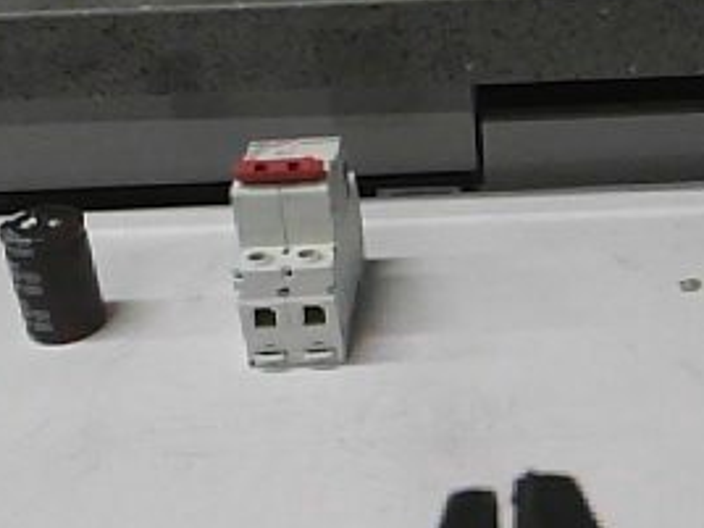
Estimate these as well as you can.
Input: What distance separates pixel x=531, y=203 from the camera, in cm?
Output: It's roughly 57.0 cm from the lens.
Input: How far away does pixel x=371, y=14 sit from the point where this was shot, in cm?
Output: 53.7 cm, roughly.
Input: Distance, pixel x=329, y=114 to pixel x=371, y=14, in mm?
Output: Somewhere around 55 mm.
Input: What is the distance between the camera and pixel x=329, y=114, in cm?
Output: Around 57.3 cm.
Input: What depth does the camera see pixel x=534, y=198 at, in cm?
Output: I'd estimate 57.4 cm.
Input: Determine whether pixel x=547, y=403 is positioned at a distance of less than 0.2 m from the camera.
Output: No
